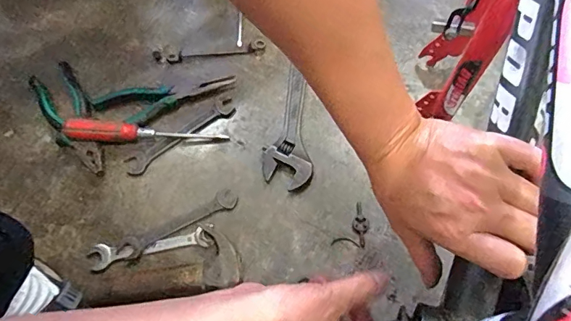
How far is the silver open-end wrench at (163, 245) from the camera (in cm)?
53.6
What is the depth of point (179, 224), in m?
0.541
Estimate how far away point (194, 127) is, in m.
0.591
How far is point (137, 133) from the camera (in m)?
0.575
